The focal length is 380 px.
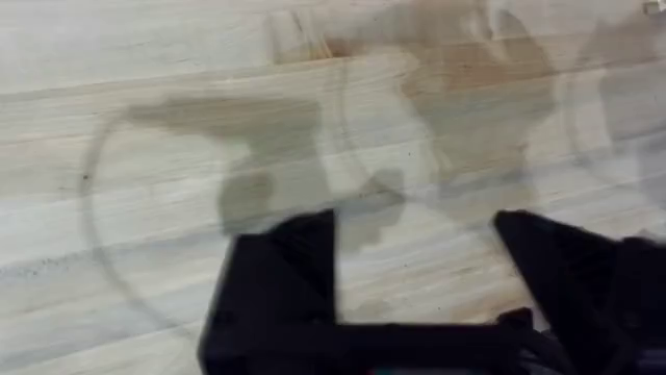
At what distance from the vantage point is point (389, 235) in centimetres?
40.8

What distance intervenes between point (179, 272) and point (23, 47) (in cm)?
22.3

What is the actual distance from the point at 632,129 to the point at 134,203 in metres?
0.578

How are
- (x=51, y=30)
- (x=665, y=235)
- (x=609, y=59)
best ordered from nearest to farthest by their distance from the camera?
(x=51, y=30) → (x=609, y=59) → (x=665, y=235)

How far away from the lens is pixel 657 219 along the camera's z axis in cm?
50.9

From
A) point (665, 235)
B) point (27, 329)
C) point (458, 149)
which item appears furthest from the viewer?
point (665, 235)

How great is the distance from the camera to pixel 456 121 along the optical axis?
41.0 centimetres

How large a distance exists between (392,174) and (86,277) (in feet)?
0.996

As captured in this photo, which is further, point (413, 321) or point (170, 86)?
point (413, 321)

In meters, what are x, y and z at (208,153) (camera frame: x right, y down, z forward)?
(-0.111, -0.035, 0.348)

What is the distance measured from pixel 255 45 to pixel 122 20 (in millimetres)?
110

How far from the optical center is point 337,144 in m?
0.379

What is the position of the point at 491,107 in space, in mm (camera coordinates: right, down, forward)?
(179, -92, 419)

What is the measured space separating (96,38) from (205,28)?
88 millimetres

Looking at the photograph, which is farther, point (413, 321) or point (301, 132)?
point (413, 321)

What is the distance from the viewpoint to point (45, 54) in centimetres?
30.5

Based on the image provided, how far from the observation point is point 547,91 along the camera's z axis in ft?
1.428

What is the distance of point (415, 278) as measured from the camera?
0.423 metres

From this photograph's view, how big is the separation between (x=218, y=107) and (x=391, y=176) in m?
0.186

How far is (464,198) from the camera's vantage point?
0.426m

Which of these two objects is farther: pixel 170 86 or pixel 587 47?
pixel 587 47

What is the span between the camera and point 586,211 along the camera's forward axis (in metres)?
0.475

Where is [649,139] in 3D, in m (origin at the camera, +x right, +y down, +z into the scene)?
(0.410, -0.067, 0.485)
